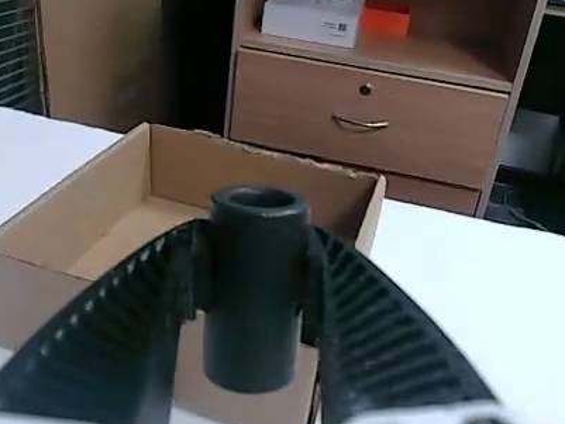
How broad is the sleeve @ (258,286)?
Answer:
Around 1.9 cm.
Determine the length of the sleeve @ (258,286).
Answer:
Around 4.3 cm.
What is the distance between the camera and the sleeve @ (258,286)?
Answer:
Around 12.4 cm.
